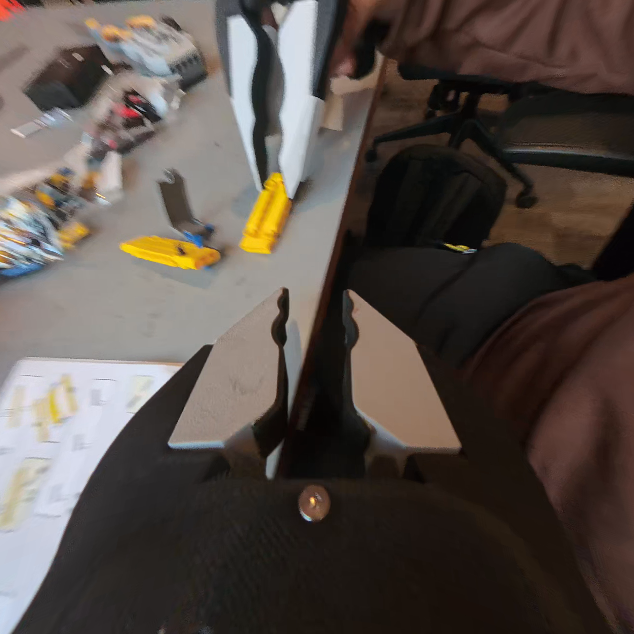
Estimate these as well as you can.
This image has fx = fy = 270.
> closer one? the surface at x=584, y=222 / the surface at x=295, y=577
surface at x=295, y=577
> What's the z-distance of the surface at x=624, y=250 from the camera (millimeters)? Digits only.
300
> Which is farther from the spot the photo was taken from, the surface at x=7, y=568 or the surface at x=145, y=107?
surface at x=145, y=107
> For this image, determine the depth of the surface at x=35, y=67. (in millimeters) Digits only.
399
> distance camera the surface at x=214, y=236
(in millimeters) Digits only.
215
> what's the real distance the surface at x=295, y=577 to the surface at x=7, y=568
(in millimeters) Digits only.
190
